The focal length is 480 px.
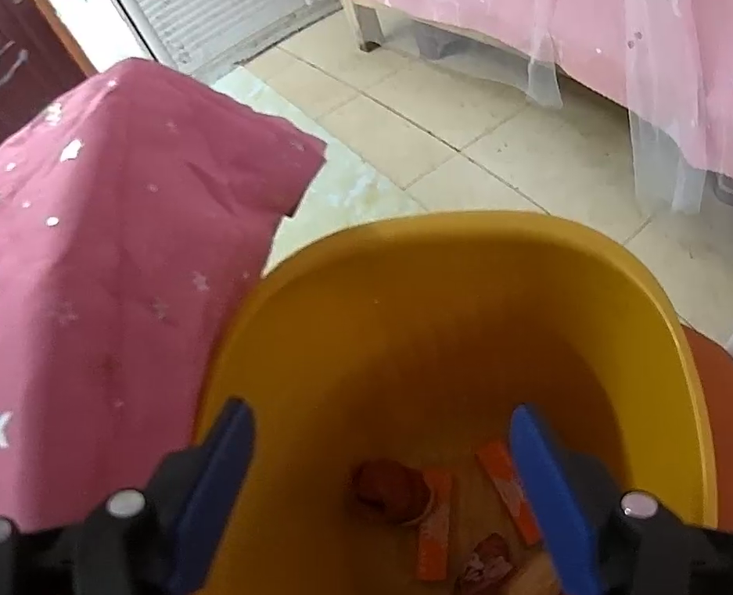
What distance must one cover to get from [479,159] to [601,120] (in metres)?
0.362

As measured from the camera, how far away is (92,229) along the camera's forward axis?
0.493ft

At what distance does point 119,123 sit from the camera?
19.3 cm

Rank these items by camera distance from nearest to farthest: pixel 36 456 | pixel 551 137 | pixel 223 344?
pixel 36 456
pixel 223 344
pixel 551 137

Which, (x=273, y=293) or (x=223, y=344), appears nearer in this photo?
(x=223, y=344)

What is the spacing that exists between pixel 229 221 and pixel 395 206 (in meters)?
0.950

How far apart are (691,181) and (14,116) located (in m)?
2.964

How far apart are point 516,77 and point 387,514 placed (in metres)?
1.156

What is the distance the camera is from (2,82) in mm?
1850

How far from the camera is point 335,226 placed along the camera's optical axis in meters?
1.191

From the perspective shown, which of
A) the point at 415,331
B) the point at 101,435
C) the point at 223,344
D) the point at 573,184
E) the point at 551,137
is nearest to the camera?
the point at 101,435

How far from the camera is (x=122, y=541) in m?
0.064

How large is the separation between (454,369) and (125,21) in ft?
6.815

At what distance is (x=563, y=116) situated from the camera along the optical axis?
1151 mm

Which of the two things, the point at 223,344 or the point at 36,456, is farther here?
the point at 223,344

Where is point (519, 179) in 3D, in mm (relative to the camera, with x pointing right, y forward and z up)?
(362, 1085, 282)

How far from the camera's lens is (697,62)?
591 mm

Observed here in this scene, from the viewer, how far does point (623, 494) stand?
74mm

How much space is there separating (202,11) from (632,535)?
7.326 feet

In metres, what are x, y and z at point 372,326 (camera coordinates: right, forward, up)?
(0.004, 0.281, -0.017)

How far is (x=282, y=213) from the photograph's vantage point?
30.4 centimetres

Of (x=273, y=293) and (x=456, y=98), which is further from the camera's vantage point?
(x=456, y=98)

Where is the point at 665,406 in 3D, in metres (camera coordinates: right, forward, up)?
(0.127, 0.174, -0.047)
